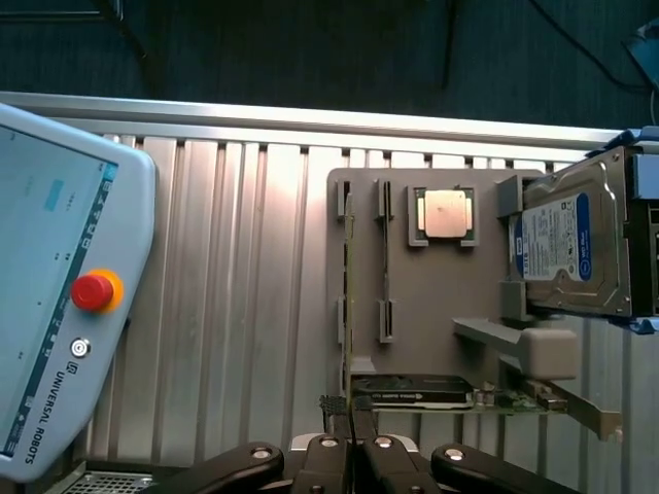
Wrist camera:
Input: Based on this photo, what's the distance between the holder seen at column 431, row 309 and the processor seen at column 446, row 214? Round it.
Output: They're about 0.09 m apart.
Input: Could you estimate how far the surface at column 269, row 253 is from the camera? Round it.
Output: Roughly 0.38 m.
Input: how far away is the teach pendant seen at column 63, row 297 from the surface at column 504, row 212
Round it.
Output: My estimate is 0.40 m.
Input: Along the viewing direction, how far away is the processor seen at column 446, row 214? Round it.
Output: The camera is 0.37 m from the processor seen at column 446, row 214.
Input: What's the camera's distance to the surface at column 531, row 81? Round it.
Output: Estimated at 1.30 m.
Input: From the surface at column 269, row 253, how far is the surface at column 560, row 375? Round it.
Output: approx 0.25 m
Input: How far from the camera would you say the teach pendant seen at column 63, row 297 is? Round it.
Output: Somewhere near 0.34 m.
Input: Please tell me the depth of the holder seen at column 431, row 309 as seen from the camera. Round it.
Output: 0.37 m.
